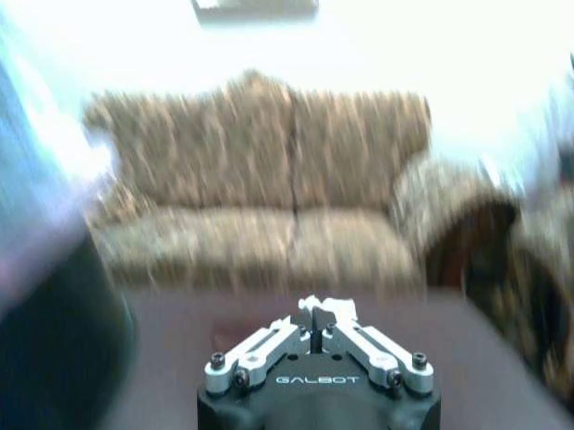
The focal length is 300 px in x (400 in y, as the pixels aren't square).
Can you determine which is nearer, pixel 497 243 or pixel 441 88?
pixel 497 243

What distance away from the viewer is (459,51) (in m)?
1.86

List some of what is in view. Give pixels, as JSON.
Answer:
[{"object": "small white paper wad", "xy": [341, 308]}]

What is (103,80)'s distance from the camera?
2100mm

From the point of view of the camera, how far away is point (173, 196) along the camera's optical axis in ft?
5.88

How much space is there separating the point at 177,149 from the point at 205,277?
85.1 cm

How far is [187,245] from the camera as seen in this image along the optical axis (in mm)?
1234

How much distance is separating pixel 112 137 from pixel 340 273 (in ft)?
4.87

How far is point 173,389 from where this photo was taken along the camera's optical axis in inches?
20.20

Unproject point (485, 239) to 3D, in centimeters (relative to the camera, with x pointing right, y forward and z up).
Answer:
(74.1, 109.8, -6.9)

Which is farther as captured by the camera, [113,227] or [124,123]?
[124,123]

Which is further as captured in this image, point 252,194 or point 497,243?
point 252,194

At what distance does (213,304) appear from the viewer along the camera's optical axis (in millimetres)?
756

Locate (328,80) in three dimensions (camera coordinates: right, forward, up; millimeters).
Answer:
(272, 1968, 658)

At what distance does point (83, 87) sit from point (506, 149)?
288.7cm

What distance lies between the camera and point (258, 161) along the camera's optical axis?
1749mm

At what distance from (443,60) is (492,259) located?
117.2cm

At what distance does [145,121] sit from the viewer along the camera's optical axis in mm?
1805
